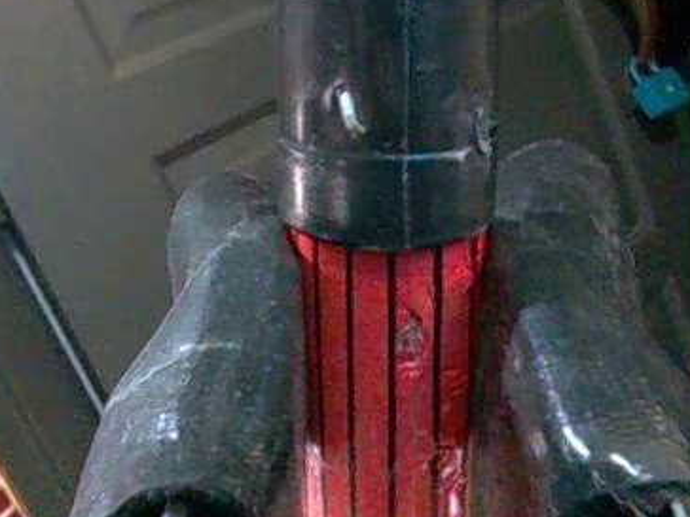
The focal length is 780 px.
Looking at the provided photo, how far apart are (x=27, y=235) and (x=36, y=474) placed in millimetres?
173

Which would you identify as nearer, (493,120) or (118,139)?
(493,120)

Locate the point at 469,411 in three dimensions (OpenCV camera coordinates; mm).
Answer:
(13, 17, 87)

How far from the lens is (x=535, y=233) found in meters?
0.081

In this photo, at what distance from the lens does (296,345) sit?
0.072 metres

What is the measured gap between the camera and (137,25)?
2.093 feet

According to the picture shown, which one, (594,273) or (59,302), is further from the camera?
(59,302)

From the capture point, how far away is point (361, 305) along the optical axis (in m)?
0.078

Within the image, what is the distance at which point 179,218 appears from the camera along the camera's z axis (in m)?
0.097

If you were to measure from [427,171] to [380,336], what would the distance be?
0.70 inches

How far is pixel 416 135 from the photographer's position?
7.1 centimetres

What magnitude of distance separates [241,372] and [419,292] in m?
0.021

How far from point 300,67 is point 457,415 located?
0.135 feet

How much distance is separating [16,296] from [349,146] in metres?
0.567

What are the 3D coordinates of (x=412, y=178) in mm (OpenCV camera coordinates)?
(6, -8, 73)

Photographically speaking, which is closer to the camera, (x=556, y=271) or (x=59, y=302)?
(x=556, y=271)

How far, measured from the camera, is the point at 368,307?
0.256ft

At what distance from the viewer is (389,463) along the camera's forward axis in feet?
0.290

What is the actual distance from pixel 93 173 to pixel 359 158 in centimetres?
58.3

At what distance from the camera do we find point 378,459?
0.088m

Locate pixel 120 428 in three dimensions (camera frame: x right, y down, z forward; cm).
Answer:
(-1.8, 1.3, 6.2)
